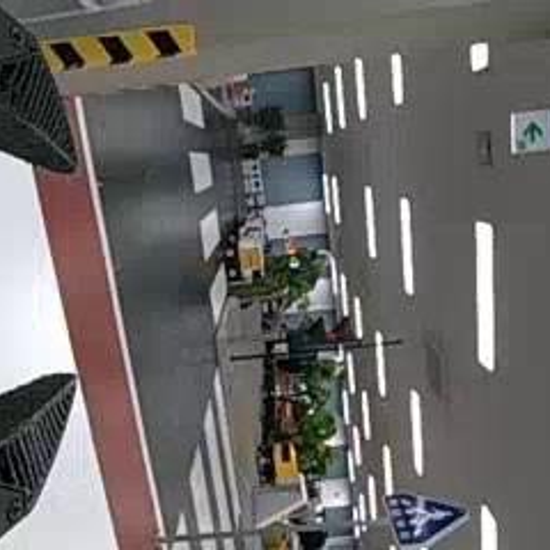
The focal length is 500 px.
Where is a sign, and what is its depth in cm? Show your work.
Location: (425, 519)
Edges: (390, 521), (466, 521)
Size in pixels = 466 - 390 = 76 px
Physical size: about 45.6 cm
Depth = focal length * physical size / size in pixels = 500 * 45.6 / 76 = 300.0 cm
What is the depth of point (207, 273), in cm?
683.4
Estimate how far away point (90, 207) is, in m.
2.88
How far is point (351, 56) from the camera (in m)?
2.45
